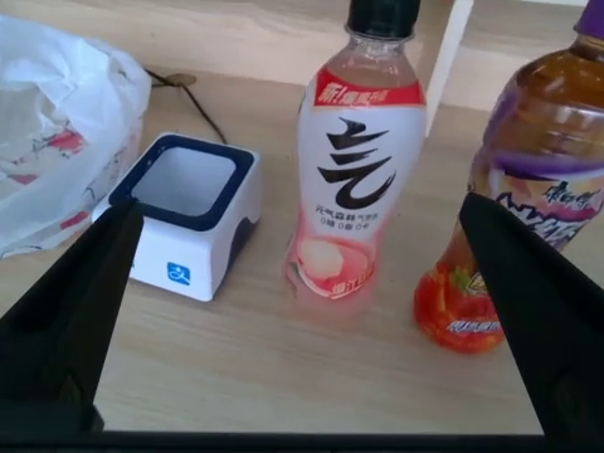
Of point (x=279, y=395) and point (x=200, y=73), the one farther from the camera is point (x=200, y=73).
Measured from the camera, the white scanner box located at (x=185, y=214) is 0.288 m away.
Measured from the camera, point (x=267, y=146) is 0.472 m away.
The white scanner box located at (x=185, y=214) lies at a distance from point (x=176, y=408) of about 0.126 m.
